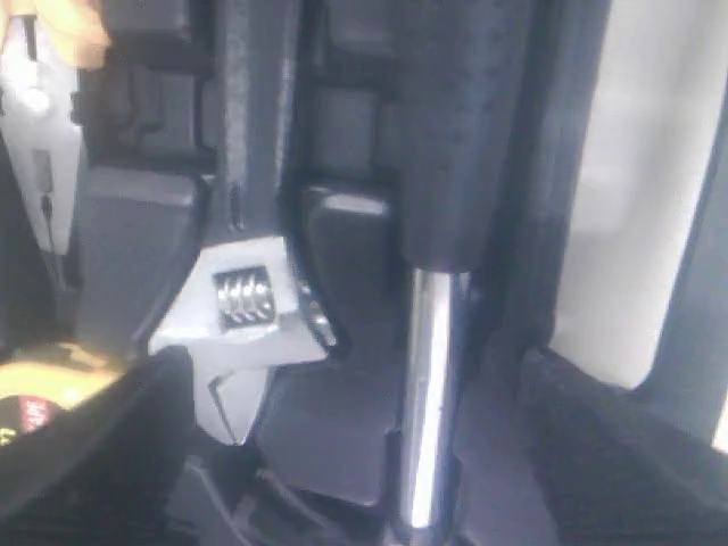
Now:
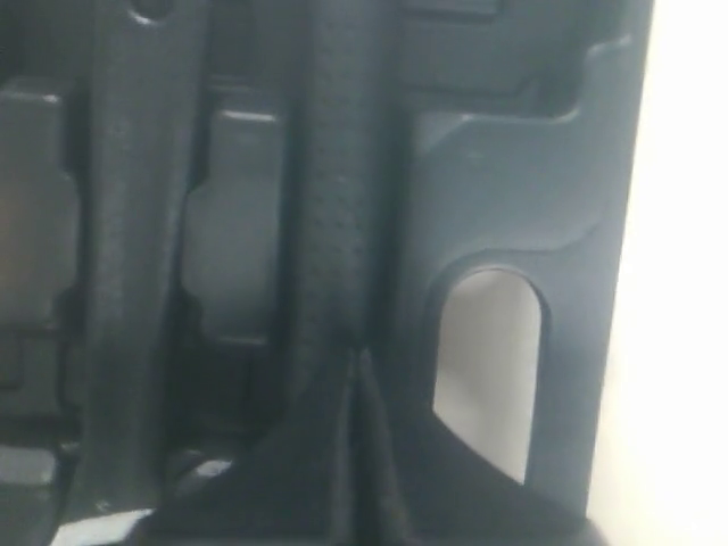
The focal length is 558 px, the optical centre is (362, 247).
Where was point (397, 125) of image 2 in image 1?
out of view
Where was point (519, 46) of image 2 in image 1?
out of view
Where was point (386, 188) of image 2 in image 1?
out of view
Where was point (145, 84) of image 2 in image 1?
out of view
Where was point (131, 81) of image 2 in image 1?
out of view
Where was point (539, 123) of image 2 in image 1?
out of view
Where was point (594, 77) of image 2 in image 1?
out of view
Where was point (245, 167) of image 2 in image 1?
out of view
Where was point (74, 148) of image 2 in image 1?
out of view
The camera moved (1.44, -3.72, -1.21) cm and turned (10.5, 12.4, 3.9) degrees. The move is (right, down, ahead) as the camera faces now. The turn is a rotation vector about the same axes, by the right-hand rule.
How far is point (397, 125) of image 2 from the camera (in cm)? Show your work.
Match in image 1: out of view, so can't triangulate
Estimated depth ~ 11.9 cm
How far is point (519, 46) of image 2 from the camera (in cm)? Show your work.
Match in image 1: out of view, so can't triangulate
Estimated depth ~ 11.9 cm
